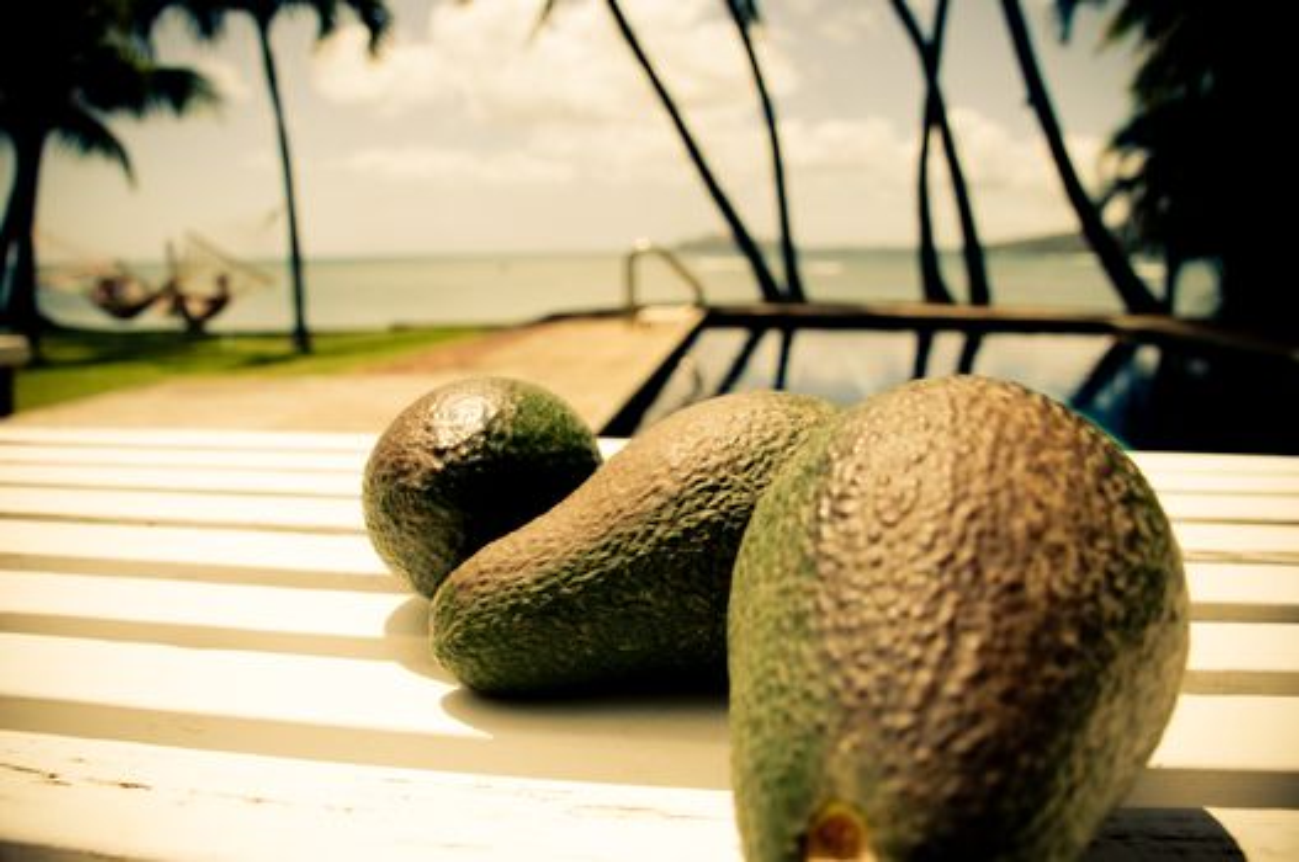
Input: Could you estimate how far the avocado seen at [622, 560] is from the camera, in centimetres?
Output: 23.9
